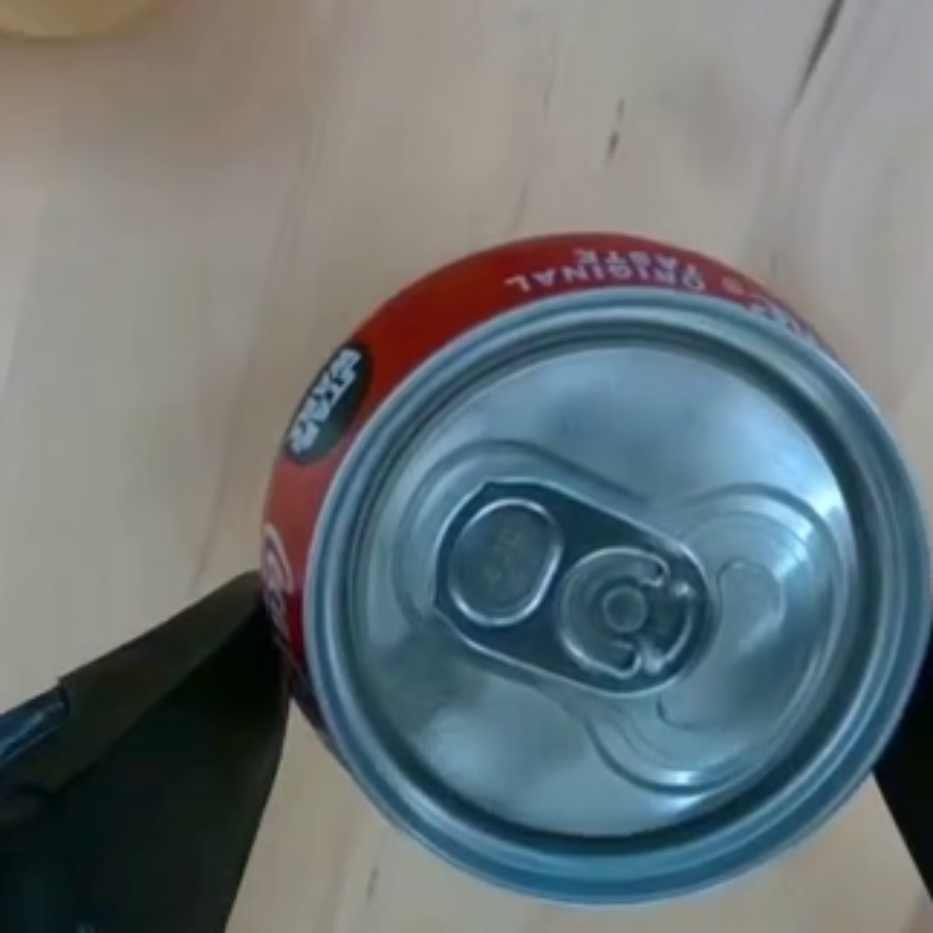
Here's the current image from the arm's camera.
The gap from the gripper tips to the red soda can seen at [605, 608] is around 1 inch.
